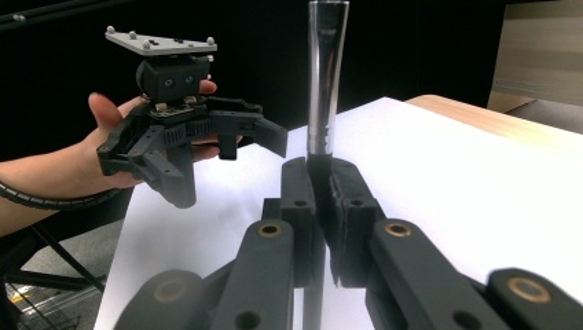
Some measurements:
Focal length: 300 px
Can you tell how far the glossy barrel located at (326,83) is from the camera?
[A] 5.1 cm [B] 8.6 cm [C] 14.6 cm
B
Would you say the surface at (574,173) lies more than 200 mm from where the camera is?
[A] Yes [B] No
A
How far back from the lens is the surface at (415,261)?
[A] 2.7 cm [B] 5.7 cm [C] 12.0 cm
B
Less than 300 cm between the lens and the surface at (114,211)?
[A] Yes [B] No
A
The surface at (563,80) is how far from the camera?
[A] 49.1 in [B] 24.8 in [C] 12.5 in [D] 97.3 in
A
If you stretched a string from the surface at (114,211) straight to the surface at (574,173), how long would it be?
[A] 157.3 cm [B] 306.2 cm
A
